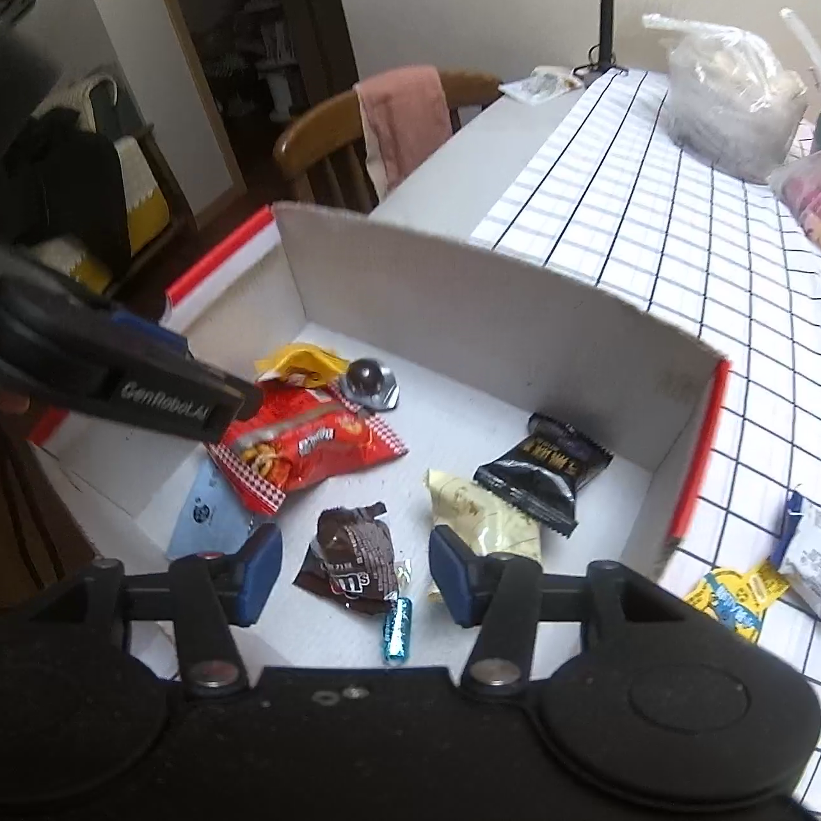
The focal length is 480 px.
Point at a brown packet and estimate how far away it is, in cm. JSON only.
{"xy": [347, 568], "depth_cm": 22.6}
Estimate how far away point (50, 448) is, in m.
0.22
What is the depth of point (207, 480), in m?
0.27
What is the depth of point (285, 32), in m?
2.15
